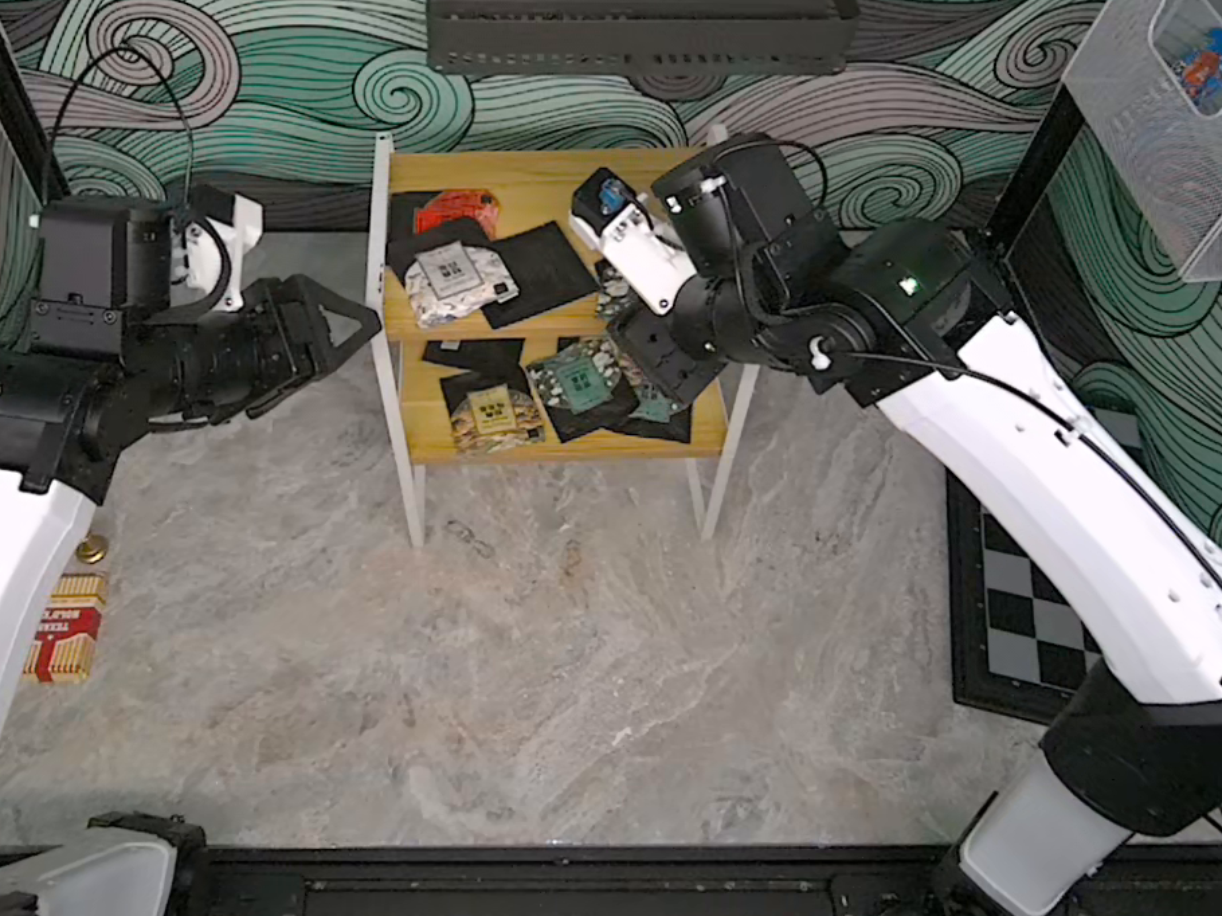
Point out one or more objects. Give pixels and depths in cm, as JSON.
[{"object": "black wire mesh basket", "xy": [505, 11], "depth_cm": 97.1}, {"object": "red gold card box", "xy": [66, 622], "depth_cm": 89.0}, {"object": "black barcode tea bag", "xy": [486, 370], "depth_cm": 90.1}]
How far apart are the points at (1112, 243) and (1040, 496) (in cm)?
78.0
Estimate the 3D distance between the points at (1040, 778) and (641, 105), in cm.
80.0
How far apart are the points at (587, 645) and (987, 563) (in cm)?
37.8
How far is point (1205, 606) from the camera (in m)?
0.42
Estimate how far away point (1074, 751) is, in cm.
47.3
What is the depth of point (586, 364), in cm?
88.6
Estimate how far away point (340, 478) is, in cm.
101.4
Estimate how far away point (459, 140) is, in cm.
118.4
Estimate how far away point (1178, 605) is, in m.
0.42
